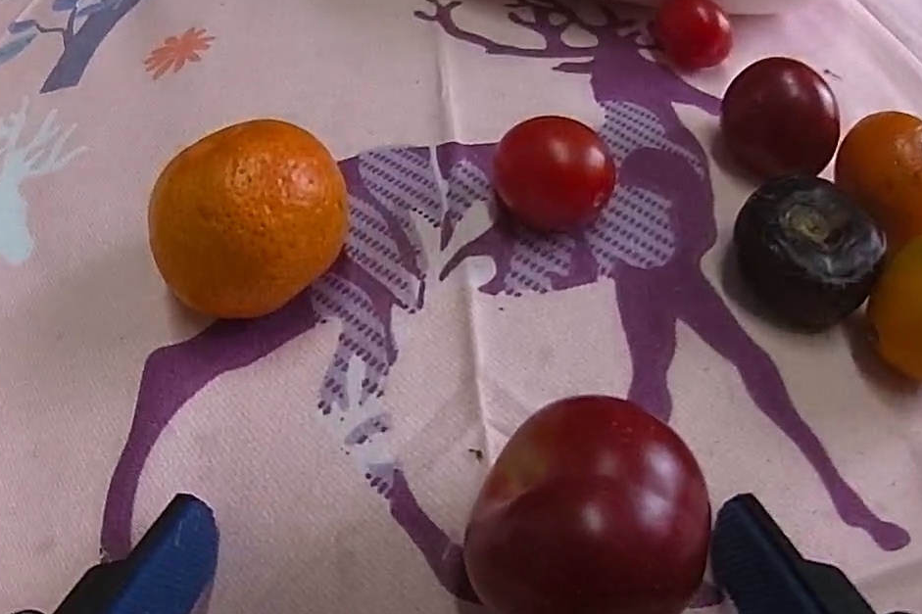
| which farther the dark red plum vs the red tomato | the red tomato |
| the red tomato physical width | 3 cm |
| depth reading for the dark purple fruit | 13 cm |
